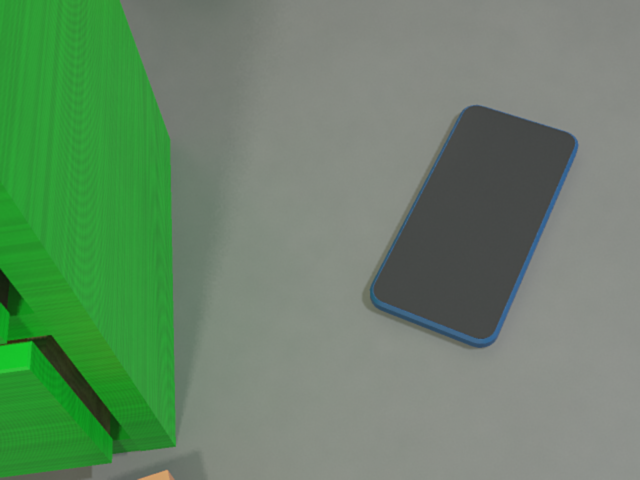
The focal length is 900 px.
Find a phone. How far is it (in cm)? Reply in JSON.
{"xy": [475, 225], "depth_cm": 50.3}
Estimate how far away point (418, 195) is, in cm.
51.8
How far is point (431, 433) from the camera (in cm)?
45.0
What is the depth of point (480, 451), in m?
0.44
